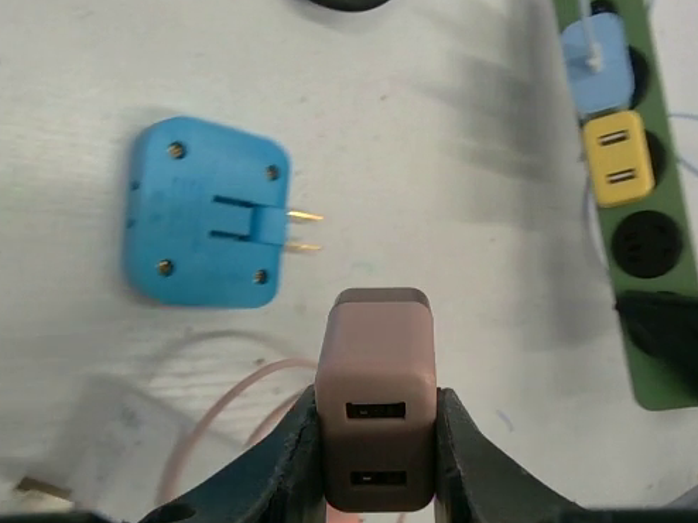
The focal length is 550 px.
If the goal is alignment with the blue plug located at (208, 184), is the correct sideways move for the gripper right or left?
=> left
Imagine someone sliding the brown plug located at (375, 383) over to the blue plug located at (208, 184). Right or left, in the image?
=> left
For a robot that picked up the yellow plug located at (616, 150), which way would it carry it to reach the brown plug located at (375, 383), left or right in the frame?
=> left
To get to the brown plug located at (375, 383), which way along the depth axis does the yellow plug located at (616, 150) move, closer to the camera or farther from it?
=> closer
